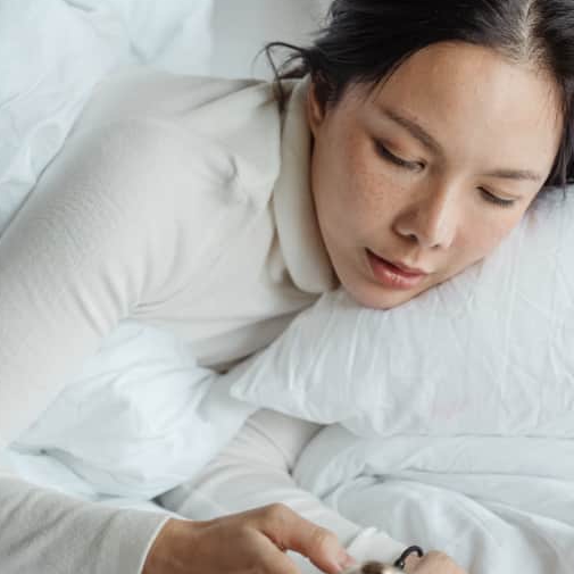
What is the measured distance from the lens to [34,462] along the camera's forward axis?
115 cm

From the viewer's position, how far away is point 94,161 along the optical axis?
3.49 ft

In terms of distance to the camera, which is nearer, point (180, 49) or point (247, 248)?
point (247, 248)

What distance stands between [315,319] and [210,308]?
0.32ft

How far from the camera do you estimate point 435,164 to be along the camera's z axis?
3.34ft

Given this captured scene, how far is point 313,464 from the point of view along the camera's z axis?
127cm

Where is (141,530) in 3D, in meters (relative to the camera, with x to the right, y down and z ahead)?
(-0.10, 0.17, 0.90)

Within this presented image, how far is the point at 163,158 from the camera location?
1062 mm

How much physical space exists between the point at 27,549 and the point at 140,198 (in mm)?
296

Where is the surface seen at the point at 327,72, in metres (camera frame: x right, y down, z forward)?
(0.04, -0.18, 1.10)

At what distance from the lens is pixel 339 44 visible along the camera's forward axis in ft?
3.57

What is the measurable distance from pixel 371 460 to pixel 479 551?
164 mm

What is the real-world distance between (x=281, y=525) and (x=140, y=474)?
12.6 inches

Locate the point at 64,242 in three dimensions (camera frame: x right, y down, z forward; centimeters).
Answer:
(-18, -4, 102)

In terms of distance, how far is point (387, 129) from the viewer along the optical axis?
1.02m

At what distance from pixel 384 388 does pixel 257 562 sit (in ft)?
1.11

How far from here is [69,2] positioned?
1241 mm

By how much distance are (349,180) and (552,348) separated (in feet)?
0.78

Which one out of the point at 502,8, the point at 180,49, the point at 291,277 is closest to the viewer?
the point at 502,8

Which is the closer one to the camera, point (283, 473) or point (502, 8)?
point (502, 8)

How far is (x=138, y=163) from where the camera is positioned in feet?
3.45

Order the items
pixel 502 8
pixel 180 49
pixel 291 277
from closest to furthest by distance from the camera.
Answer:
pixel 502 8, pixel 291 277, pixel 180 49

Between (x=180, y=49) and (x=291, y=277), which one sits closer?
(x=291, y=277)
